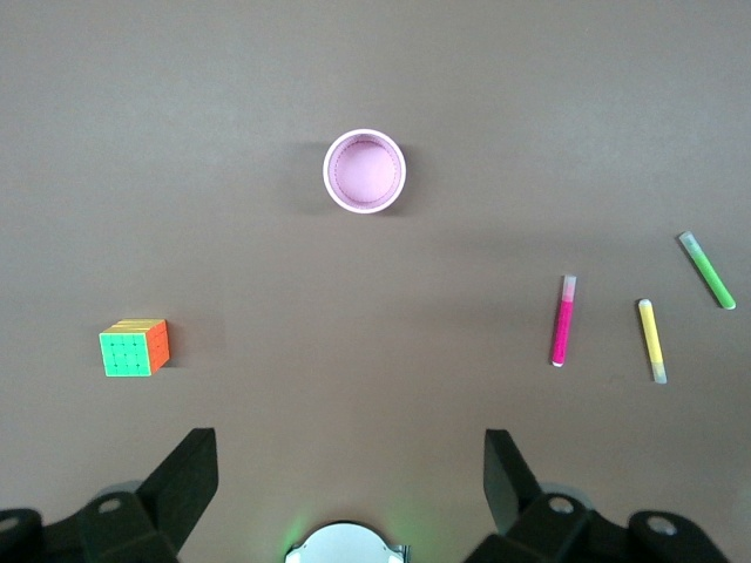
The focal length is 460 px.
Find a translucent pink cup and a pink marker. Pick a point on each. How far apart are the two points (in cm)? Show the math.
Translucent pink cup: pixel (364, 163), depth ~ 57.8 cm
Pink marker: pixel (569, 282), depth ~ 62.2 cm
Offset across the image ~ 31.8 cm
Depth offset = 62.2 - 57.8 = 4.4 cm
Total distance = sqrt(offset across the image**2 + depth offset**2) = sqrt(31.8**2 + 4.4**2) = 32.1 cm
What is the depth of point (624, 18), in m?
0.549
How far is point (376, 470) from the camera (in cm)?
69.4
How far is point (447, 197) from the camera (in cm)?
59.8
